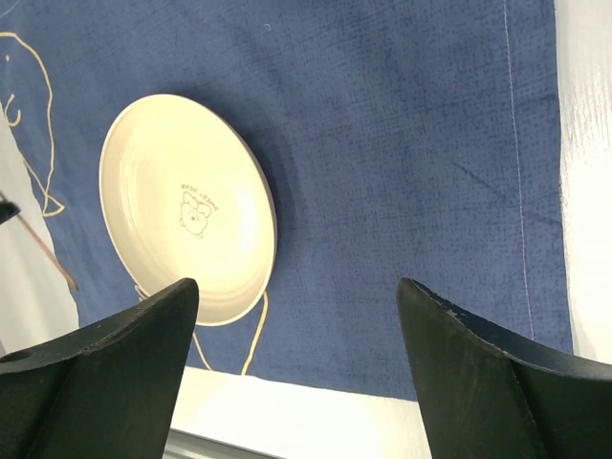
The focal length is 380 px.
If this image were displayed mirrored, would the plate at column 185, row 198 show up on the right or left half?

right

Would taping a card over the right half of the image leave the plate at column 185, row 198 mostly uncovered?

yes

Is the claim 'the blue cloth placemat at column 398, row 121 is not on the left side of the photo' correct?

yes

